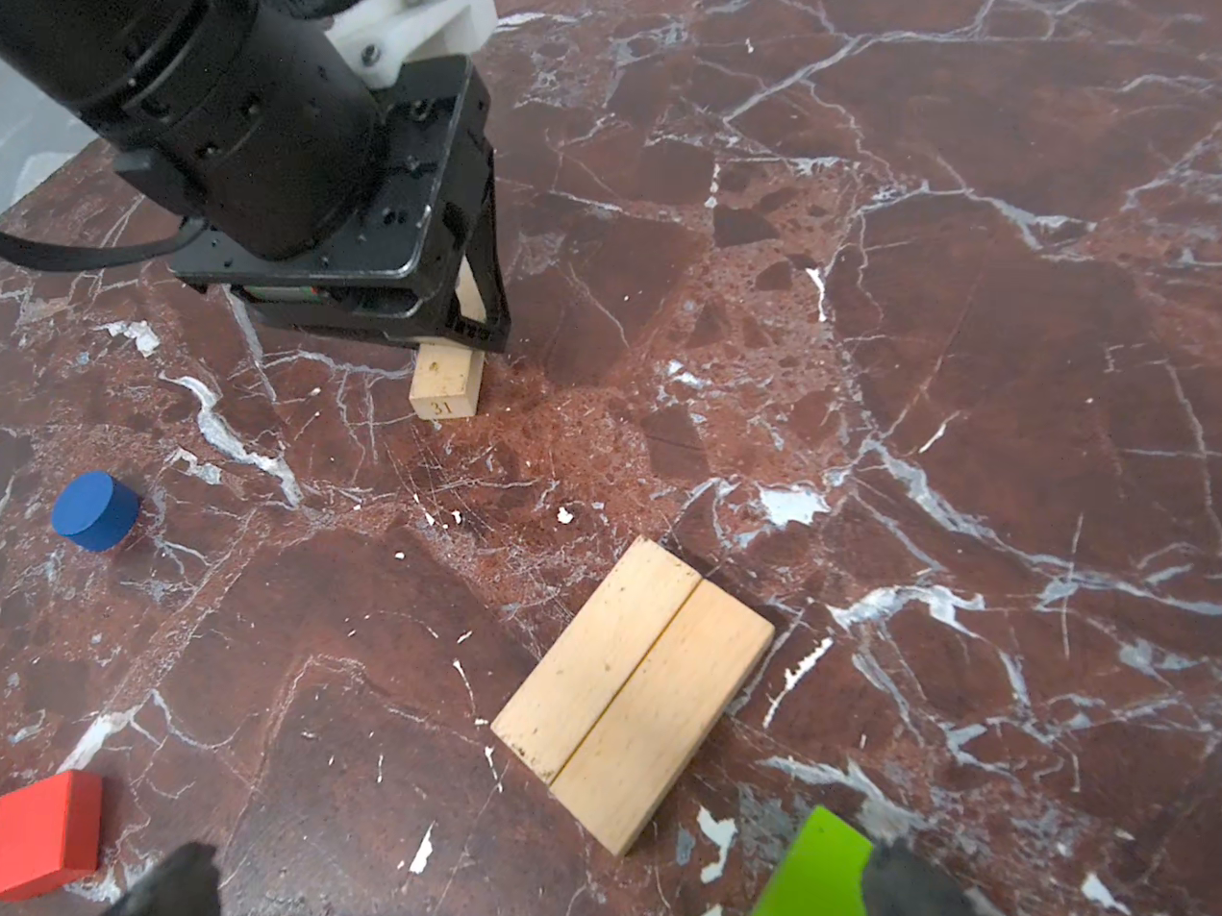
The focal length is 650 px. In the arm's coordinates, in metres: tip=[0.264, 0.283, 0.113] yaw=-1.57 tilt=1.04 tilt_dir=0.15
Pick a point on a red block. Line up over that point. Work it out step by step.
Red block: at (48, 818)
Spot straight below the gripper: (620, 902)
Error right in the image ≈ -0.187 m
Error up in the image ≈ 0.025 m
Image right, in the arm's axes = (cos(yaw), sin(yaw)) = (cos(-1.57), sin(-1.57)) = (0.001, -1.000)
Image up, in the arm's axes = (-sin(yaw), cos(yaw)) = (1.000, 0.001)
Move = error right × image right + error up × image up = -0.187 × (0.001, -1.000) + 0.025 × (1.000, 0.001) = (0.025, 0.187) m
Goal = tip + move = (0.264, 0.283) + (0.025, 0.187) = (0.289, 0.470) m
Length of the move = √(0.025² + 0.187²) = 0.189 m
Already lined up (within 0.02 m)? 0.189 ≥ 0.02, so no
